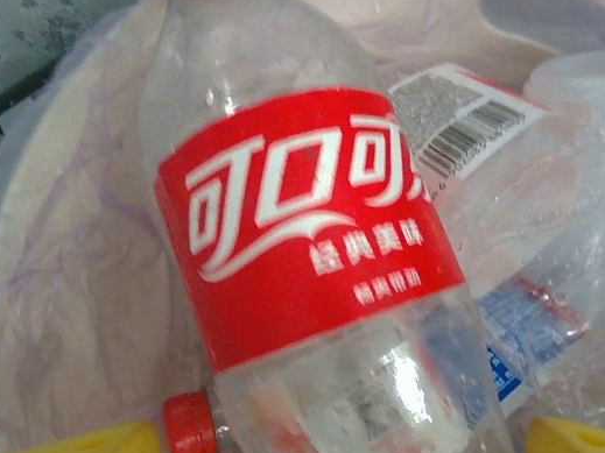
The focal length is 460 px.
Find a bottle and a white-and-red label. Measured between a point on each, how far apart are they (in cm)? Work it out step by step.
Bottle: pixel (323, 278), depth ~ 8.4 cm
White-and-red label: pixel (305, 229), depth ~ 8.5 cm
Offset across the image ~ 1.0 cm
Depth offset = 8.5 - 8.4 = 0.1 cm
Distance = sqrt(offset across the image**2 + depth offset**2) = sqrt(1.0**2 + 0.1**2) = 1.0 cm
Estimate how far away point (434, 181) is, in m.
0.12
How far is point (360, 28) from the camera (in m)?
0.19
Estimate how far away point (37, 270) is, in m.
0.15
